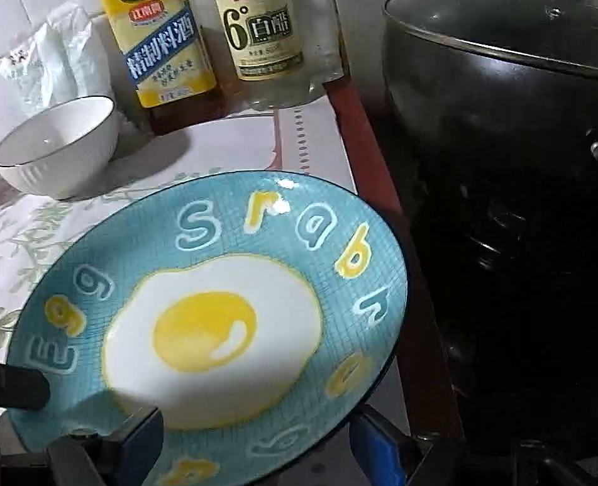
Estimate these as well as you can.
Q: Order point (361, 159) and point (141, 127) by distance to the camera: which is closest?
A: point (361, 159)
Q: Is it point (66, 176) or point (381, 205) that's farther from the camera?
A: point (66, 176)
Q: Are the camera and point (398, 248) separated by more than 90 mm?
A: Yes
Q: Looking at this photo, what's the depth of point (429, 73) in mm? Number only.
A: 244
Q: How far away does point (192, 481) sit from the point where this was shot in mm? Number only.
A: 148
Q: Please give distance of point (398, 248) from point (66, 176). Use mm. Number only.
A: 276
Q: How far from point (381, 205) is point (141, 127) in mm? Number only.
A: 285
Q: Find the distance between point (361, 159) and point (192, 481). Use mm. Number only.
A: 247
